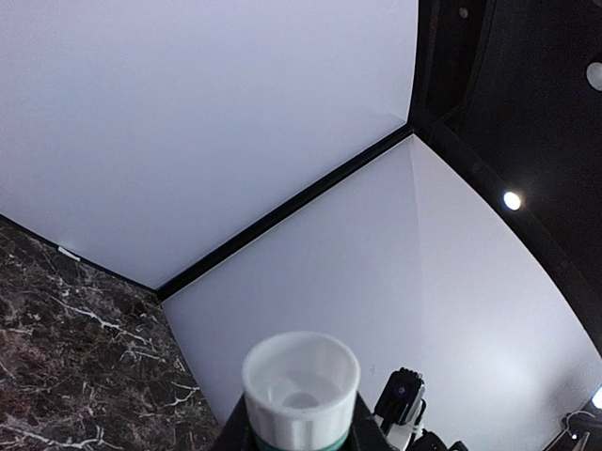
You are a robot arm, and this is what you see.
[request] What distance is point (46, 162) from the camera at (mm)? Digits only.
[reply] 421
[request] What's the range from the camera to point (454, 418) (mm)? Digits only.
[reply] 627
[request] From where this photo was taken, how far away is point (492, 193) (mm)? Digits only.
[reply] 2497
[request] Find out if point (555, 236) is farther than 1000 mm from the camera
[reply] yes
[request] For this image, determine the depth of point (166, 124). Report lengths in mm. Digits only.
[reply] 525
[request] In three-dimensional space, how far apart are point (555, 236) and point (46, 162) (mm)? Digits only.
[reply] 3375
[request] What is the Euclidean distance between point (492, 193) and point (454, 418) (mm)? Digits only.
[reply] 2448
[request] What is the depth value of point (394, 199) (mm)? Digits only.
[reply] 903
